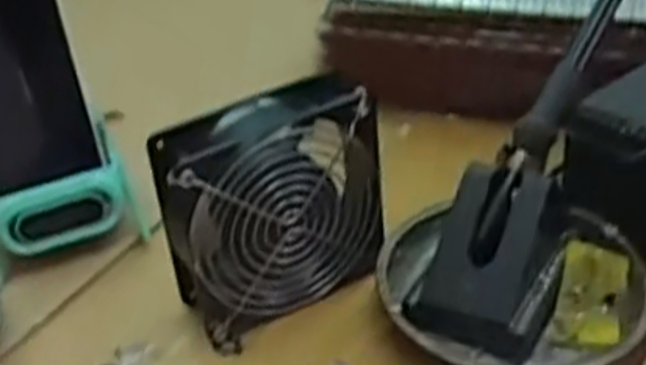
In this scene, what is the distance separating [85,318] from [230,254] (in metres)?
0.097

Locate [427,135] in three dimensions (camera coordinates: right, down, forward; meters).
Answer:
(0.074, -0.033, 0.687)

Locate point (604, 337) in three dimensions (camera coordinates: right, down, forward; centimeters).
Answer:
(14.6, 8.0, 50.5)

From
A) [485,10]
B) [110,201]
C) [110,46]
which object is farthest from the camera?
[110,46]

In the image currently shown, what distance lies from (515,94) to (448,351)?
273 mm

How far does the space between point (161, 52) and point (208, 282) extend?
69.7cm

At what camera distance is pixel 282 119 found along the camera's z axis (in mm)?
520

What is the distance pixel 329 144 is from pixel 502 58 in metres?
0.198

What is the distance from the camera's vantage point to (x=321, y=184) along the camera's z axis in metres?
0.517

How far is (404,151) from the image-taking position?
723 mm

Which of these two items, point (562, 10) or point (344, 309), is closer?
point (344, 309)

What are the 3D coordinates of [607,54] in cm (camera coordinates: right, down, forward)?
(18.6, -8.4, 64.3)

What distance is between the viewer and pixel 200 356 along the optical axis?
0.532 meters

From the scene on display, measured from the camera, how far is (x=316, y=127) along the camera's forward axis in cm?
50.3

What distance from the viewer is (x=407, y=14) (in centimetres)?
65.3

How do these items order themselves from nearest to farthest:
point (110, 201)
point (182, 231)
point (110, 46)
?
point (182, 231)
point (110, 201)
point (110, 46)

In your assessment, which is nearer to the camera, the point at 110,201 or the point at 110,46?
the point at 110,201

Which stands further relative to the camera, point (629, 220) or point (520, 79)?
point (520, 79)

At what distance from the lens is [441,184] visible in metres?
0.746

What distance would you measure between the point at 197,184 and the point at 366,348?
0.146m

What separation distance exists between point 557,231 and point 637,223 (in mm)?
45

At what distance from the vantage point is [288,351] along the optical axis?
0.537 meters

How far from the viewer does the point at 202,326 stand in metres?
0.534
